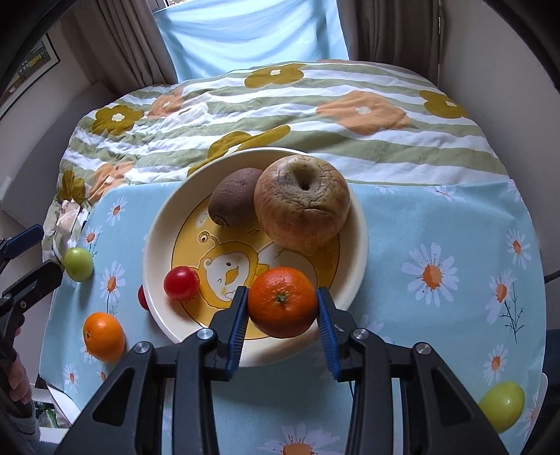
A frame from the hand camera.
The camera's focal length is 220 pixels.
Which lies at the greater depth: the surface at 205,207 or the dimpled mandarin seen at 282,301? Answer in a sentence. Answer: Of the surface at 205,207 and the dimpled mandarin seen at 282,301, the one with the larger depth is the surface at 205,207.
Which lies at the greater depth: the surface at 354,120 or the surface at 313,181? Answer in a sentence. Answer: Of the surface at 354,120 and the surface at 313,181, the one with the larger depth is the surface at 354,120.
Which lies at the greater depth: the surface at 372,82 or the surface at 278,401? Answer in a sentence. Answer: Of the surface at 372,82 and the surface at 278,401, the one with the larger depth is the surface at 372,82.
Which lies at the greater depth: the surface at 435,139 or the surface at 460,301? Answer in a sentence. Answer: Of the surface at 435,139 and the surface at 460,301, the one with the larger depth is the surface at 435,139.
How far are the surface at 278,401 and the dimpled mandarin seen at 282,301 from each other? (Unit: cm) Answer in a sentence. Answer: The estimated distance from the dimpled mandarin seen at 282,301 to the surface at 278,401 is 10.6 centimetres.
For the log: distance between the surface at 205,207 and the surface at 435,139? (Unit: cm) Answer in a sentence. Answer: As the crow flies, the surface at 205,207 to the surface at 435,139 is 61.0 centimetres.
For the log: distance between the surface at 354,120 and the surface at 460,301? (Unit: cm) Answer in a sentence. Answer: distance from the surface at 354,120 to the surface at 460,301 is roughly 54.2 centimetres
